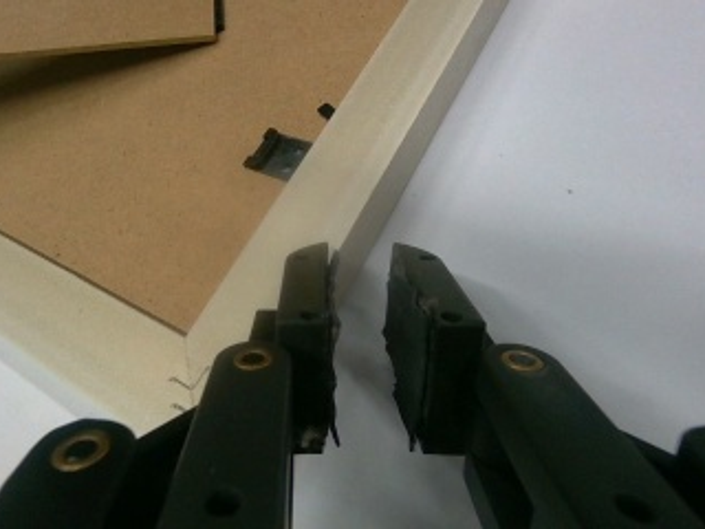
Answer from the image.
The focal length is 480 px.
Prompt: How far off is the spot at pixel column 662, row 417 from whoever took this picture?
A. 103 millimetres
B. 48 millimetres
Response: A.

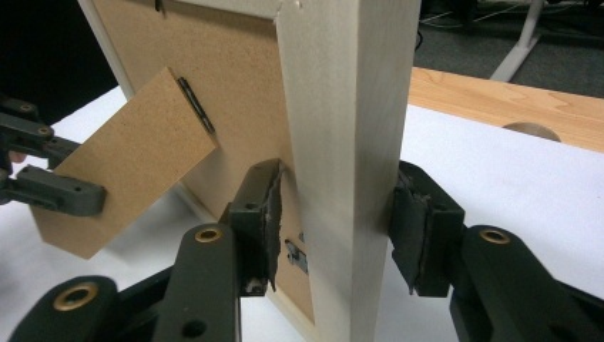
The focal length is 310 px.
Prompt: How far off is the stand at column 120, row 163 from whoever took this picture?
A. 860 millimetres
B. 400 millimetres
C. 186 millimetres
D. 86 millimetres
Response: C.

